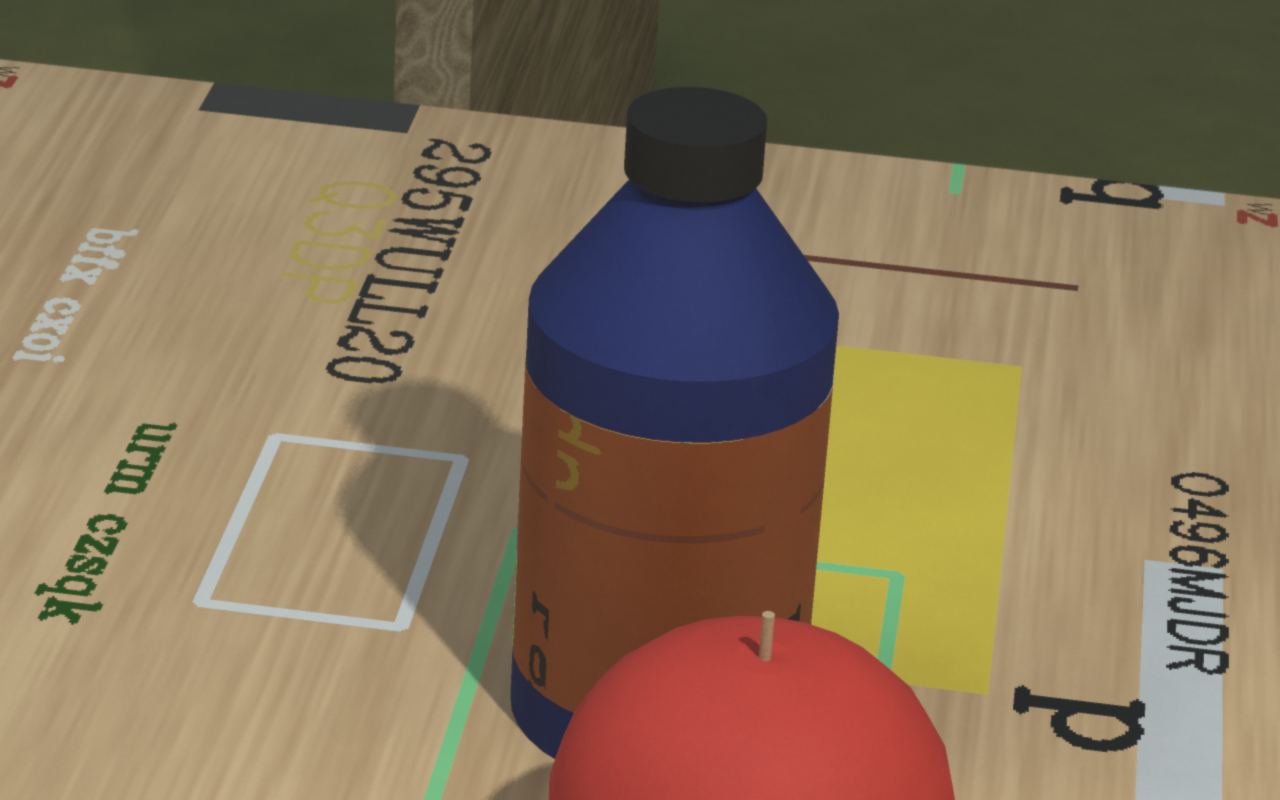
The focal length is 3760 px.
[INFO] the surface at 1170,57 distance from viewpoint: 274.4 cm.
[INFO] the surface at 298,5 camera range: 273.9 cm.
[INFO] estimated depth of the surface at 512,274: 106.0 cm.
[INFO] the surface at 921,787 distance from viewpoint: 74.7 cm.
[INFO] the bottle seen at 668,411 depth value: 79.8 cm.
